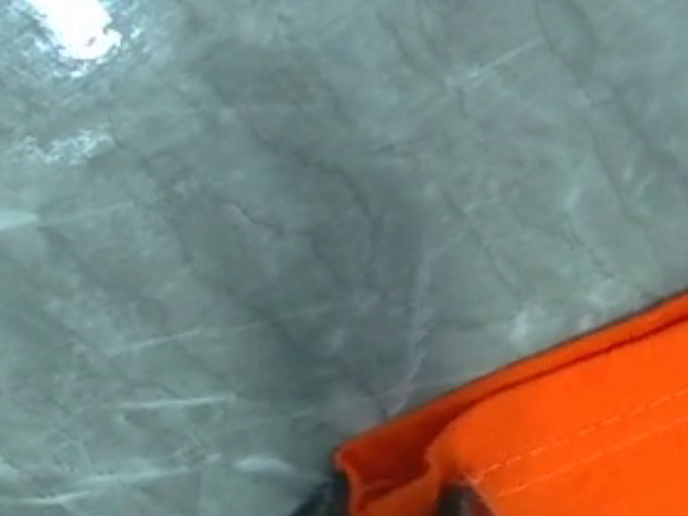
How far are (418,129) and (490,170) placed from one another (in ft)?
0.04

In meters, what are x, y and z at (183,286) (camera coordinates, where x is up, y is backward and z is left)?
(-0.004, -0.135, 0.022)

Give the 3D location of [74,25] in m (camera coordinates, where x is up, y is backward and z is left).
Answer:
(0.027, -0.122, 0.032)

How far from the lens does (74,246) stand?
0.433ft

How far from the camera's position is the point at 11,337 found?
136 mm

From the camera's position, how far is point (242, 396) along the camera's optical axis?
0.14 meters

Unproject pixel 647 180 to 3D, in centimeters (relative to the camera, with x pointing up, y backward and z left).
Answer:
(1.1, -13.2, -4.2)

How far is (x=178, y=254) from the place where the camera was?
13.3 centimetres

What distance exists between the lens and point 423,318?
138 millimetres

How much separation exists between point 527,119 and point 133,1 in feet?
0.17

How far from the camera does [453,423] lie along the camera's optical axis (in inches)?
5.59

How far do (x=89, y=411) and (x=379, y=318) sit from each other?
0.04 m

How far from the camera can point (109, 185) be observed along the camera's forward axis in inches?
5.09

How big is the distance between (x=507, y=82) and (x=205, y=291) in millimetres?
49

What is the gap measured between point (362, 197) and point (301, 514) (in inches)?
1.69

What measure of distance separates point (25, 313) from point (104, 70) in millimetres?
35

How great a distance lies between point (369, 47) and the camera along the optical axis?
0.12 m

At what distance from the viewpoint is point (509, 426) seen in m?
0.14
